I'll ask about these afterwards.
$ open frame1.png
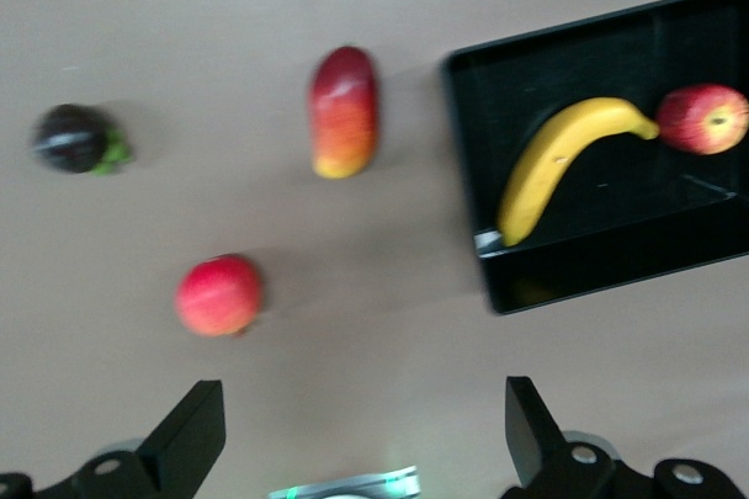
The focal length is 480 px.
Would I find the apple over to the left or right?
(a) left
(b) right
b
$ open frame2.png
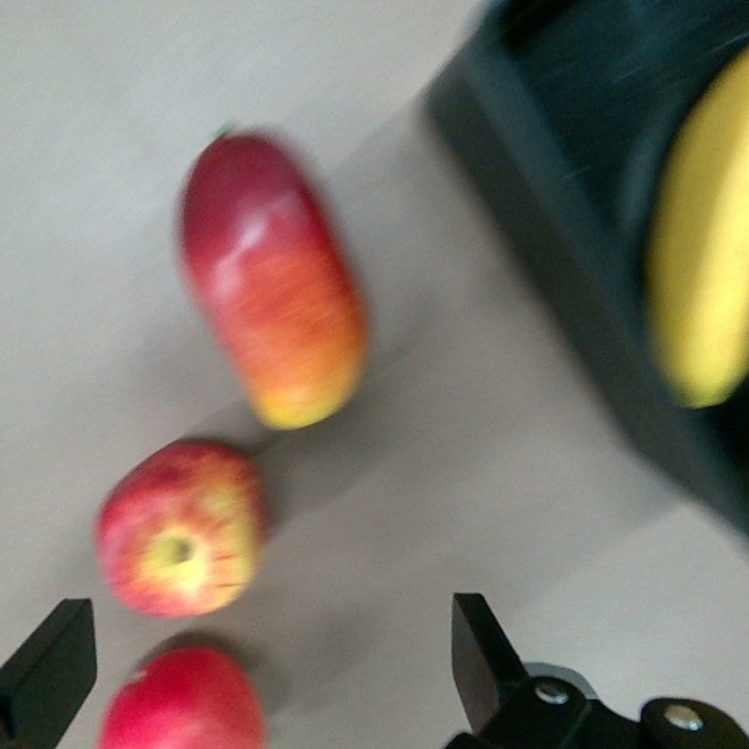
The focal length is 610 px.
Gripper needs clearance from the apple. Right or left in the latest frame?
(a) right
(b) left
a
